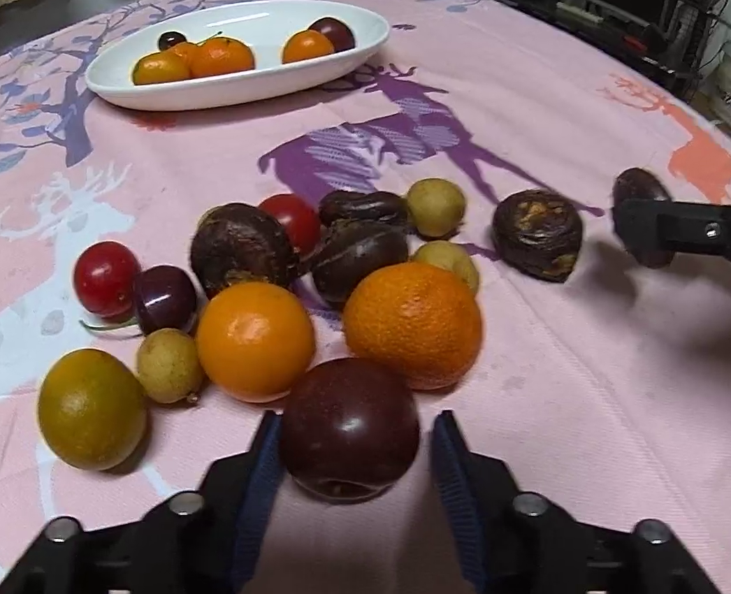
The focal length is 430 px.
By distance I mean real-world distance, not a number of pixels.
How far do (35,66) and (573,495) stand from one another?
24.94 inches

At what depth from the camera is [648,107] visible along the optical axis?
0.314m

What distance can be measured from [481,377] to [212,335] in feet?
0.296

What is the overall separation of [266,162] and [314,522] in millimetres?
178

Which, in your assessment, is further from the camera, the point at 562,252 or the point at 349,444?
the point at 562,252

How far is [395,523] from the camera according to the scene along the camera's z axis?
0.371ft

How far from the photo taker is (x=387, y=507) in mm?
116

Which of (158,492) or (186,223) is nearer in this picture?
(158,492)

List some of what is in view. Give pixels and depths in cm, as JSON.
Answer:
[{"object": "yellow-green fruit", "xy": [92, 408], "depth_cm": 10.0}, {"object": "white oval plate", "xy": [251, 92], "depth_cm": 23.5}, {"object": "dark red plum", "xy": [351, 428], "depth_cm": 9.9}]

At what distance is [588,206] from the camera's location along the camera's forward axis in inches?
8.42

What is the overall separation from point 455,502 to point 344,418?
3.4 centimetres

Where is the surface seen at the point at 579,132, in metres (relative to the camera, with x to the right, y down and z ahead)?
(0.155, -0.121, 0.269)

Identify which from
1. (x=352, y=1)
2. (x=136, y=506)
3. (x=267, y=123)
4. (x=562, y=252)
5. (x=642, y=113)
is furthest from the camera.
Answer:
(x=352, y=1)

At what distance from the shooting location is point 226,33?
1.182 feet

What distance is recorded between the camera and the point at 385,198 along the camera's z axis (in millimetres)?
169

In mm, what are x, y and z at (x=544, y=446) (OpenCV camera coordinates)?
(60, 49, 128)

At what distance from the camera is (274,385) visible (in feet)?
0.392

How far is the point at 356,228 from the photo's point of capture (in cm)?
14.8
